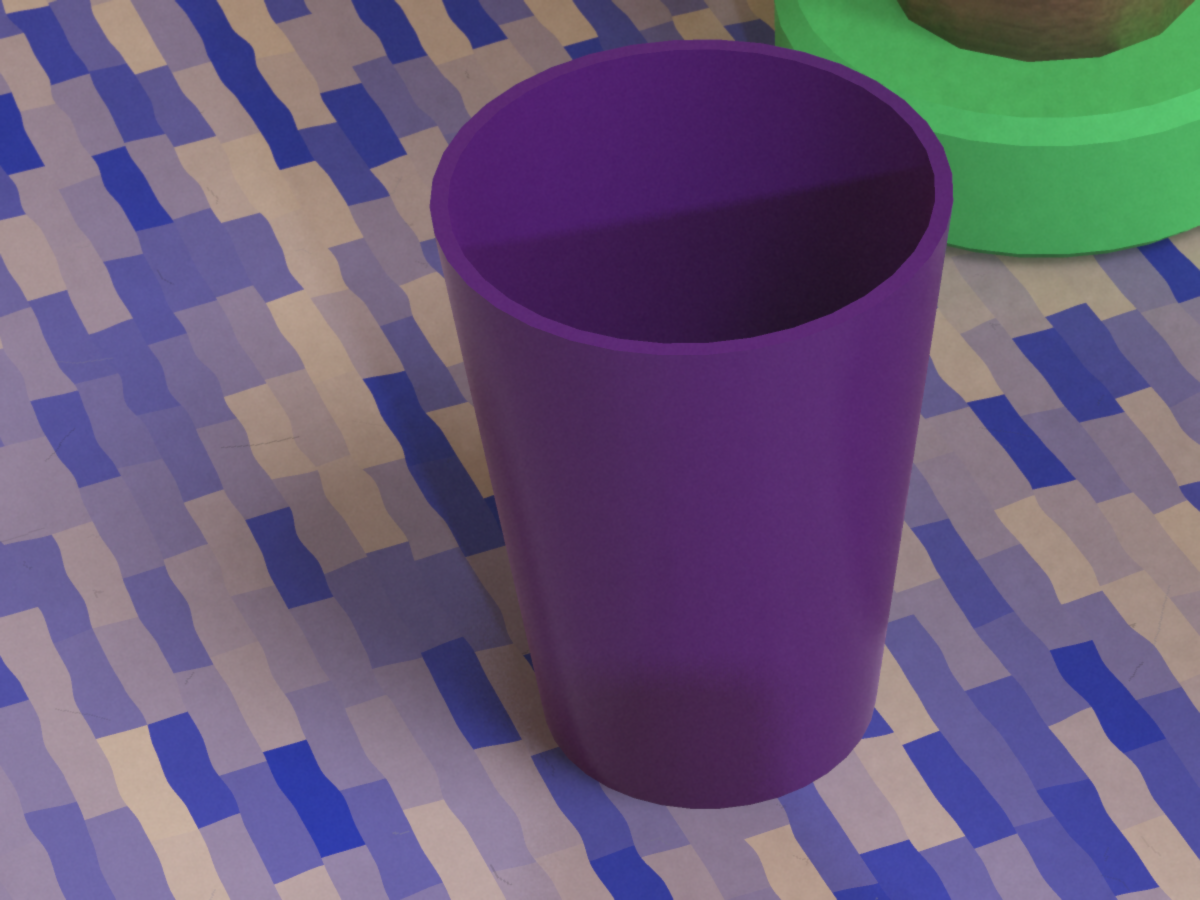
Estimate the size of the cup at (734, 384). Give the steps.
Real size ≈ 13.4 cm
Edge pixels: (656, 42), (823, 775)
Size in pixels = √((823 − 656)² + (775 − 42)²) = 752 px
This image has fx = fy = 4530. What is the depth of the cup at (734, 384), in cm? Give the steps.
Depth = focal length × real size / size in pixels = 4530 × 13.4 / 752 = 80.7 cm
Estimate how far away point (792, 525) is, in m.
0.75
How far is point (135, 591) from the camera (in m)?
0.85
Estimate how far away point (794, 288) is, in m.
0.80
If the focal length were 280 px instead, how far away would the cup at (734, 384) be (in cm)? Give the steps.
Depth = focal length × real size / size in pixels = 280 × 13.4 / 752 = 5.0 cm
